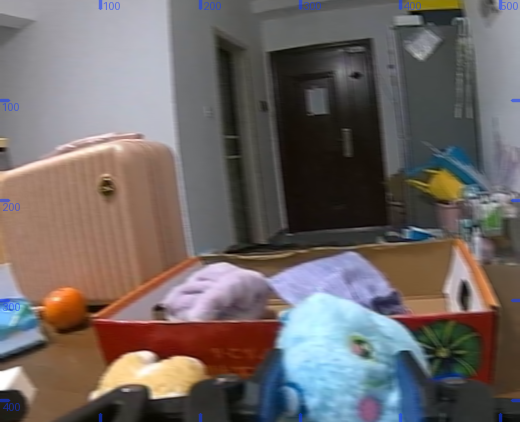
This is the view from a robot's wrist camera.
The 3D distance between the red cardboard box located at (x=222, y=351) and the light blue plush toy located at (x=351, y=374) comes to 0.22 metres.
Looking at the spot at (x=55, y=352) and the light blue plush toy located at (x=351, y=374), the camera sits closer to the light blue plush toy located at (x=351, y=374).
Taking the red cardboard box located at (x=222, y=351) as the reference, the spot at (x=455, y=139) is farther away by 2.47 metres.
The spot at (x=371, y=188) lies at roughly 4.77 metres from the camera.
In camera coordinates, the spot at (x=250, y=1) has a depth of 4.49 metres.
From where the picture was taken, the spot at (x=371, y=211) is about 4.81 metres away.
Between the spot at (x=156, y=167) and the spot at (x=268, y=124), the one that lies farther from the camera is the spot at (x=268, y=124).
